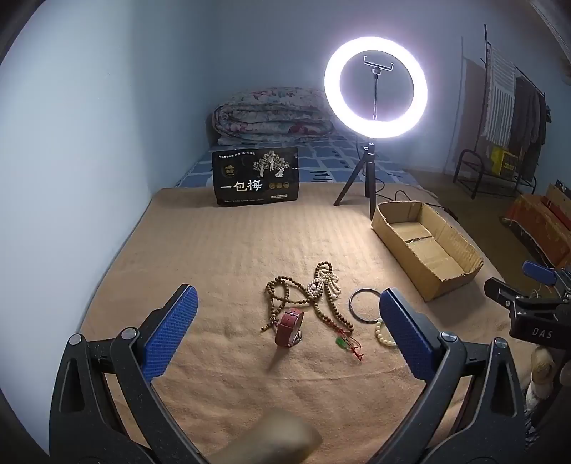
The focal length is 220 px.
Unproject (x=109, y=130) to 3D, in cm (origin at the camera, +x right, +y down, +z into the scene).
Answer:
(-43.8, -23.5, 37.4)

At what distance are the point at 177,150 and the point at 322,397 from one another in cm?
92.7

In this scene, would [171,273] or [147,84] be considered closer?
[171,273]

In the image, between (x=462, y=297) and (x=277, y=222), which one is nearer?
(x=462, y=297)

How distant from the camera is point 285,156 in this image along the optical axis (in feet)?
1.895

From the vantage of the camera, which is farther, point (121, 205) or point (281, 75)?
point (281, 75)

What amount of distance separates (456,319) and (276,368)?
333mm

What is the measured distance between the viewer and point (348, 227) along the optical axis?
1.737 ft

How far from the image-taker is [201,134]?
41.68 inches

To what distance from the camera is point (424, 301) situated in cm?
33.5

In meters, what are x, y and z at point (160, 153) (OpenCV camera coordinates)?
(-0.442, -0.250, 0.653)

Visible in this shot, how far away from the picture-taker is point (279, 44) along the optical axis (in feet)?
3.954

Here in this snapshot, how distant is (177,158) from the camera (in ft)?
2.595

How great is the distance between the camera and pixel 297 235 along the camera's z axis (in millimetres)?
501

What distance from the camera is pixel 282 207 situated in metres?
0.600

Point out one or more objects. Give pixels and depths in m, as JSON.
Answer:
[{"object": "red watch", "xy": [288, 327], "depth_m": 0.263}]

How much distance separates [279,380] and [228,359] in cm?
7.9

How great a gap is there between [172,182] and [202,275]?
53.5cm
